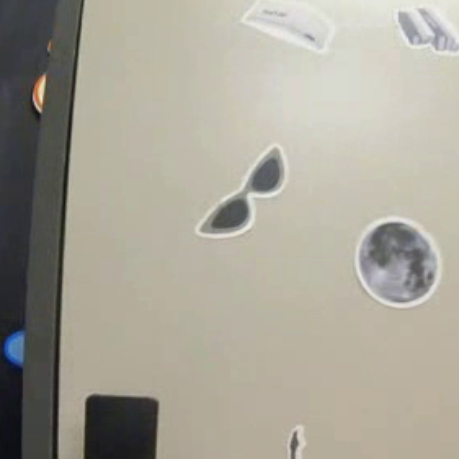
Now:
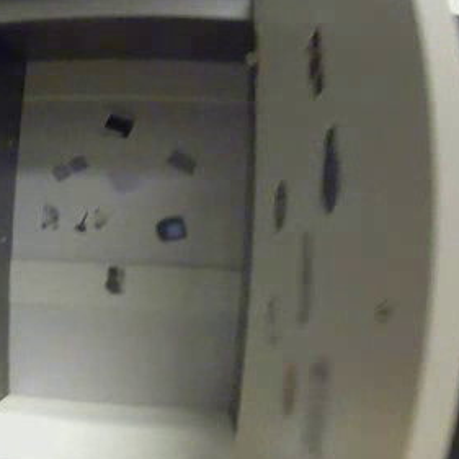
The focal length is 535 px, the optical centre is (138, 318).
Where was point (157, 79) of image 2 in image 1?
hidden
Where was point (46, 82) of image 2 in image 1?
hidden
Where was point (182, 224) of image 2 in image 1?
hidden
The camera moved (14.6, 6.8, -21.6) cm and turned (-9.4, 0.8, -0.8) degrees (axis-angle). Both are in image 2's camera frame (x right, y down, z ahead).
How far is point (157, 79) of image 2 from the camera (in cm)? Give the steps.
Same point in image 1: hidden, so can't triangulate
Depth by eye ≈ 75.4 cm
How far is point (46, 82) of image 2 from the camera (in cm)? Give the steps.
Same point in image 1: hidden, so can't triangulate
Depth by eye ≈ 76.3 cm
